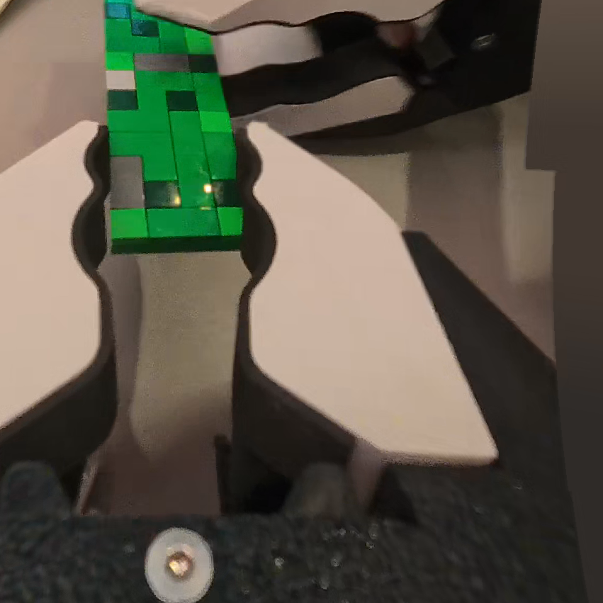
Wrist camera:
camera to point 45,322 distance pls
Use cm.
7.4 cm

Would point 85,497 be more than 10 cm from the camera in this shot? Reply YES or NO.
YES

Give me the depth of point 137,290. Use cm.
17.9 cm

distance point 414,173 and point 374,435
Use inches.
7.0 in

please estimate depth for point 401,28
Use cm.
19.2 cm

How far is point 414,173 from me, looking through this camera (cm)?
23.4 cm

